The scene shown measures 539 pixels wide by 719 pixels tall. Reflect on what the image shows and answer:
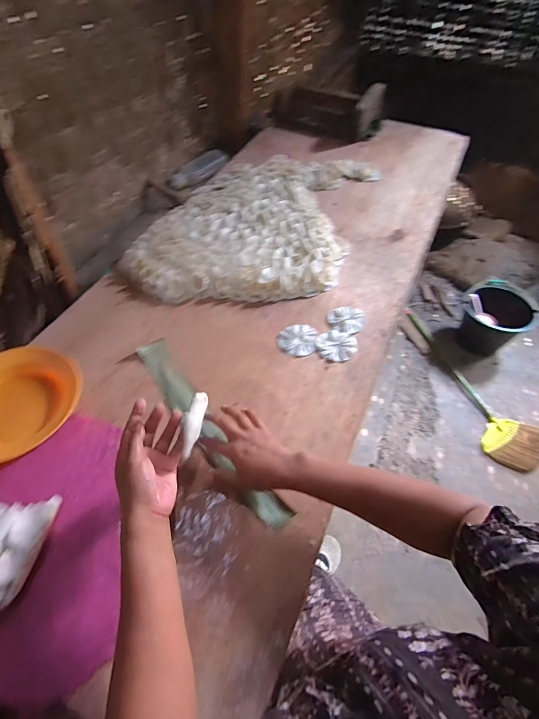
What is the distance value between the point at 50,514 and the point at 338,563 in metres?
1.09

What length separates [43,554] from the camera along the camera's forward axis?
1.451 ft

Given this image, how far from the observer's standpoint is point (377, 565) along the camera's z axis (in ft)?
4.40

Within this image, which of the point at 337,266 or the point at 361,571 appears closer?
the point at 337,266

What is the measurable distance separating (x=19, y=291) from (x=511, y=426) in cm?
195.5

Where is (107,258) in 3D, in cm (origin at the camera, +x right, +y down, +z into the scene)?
(-47.1, -29.4, 98.7)

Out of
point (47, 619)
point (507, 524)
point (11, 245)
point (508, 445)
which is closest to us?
point (507, 524)

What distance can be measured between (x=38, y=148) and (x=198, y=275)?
428 mm

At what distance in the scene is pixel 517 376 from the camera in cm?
183.7

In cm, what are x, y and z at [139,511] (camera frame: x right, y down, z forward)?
(-14.9, 17.4, 38.2)

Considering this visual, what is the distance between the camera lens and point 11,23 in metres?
0.61

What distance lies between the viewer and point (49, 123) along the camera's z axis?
73.2cm

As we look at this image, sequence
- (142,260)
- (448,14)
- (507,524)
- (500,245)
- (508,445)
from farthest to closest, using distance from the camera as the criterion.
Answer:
(500,245) → (448,14) → (508,445) → (142,260) → (507,524)

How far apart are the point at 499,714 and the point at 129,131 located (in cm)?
121.0

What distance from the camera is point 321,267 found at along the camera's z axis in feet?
2.59

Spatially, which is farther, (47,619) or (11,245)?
(11,245)

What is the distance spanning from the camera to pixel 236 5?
100.9 centimetres

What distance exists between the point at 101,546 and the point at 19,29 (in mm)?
905

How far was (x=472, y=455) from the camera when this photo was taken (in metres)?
1.59

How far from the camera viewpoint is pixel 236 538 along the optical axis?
0.48 meters

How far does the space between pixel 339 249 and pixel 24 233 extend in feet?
2.17

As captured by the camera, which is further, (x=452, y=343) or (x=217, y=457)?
(x=452, y=343)

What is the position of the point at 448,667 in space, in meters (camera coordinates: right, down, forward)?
(0.132, 0.228, 0.256)
